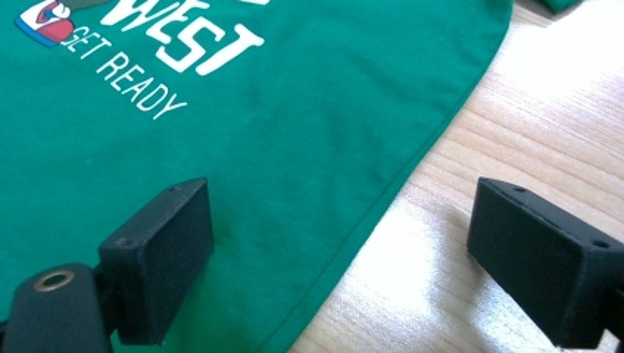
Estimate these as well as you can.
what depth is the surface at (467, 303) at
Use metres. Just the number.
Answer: 0.093
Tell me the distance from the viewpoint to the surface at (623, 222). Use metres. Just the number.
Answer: 0.102
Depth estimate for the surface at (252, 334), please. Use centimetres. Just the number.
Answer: 8.9
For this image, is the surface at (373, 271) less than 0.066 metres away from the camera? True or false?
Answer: False.
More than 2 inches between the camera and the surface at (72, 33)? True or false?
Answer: True.
